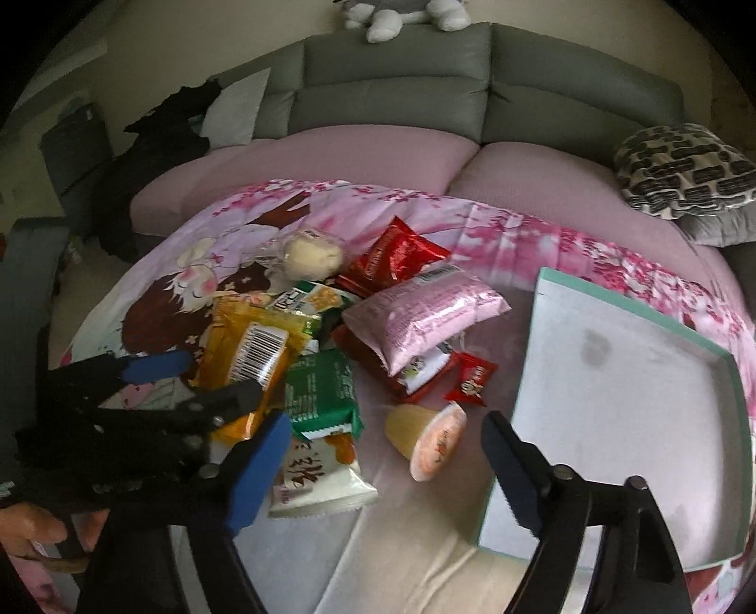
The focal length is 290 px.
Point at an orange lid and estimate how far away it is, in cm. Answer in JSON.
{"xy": [425, 437], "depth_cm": 14.2}
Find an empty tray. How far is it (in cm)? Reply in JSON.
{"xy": [629, 402], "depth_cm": 16.5}
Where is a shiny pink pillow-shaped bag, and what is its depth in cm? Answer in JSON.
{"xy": [421, 319], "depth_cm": 16.5}
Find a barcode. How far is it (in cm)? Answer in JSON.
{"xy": [251, 350], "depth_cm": 15.4}
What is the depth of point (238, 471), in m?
0.07
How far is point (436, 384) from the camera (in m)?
0.19
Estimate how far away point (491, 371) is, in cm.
18.9
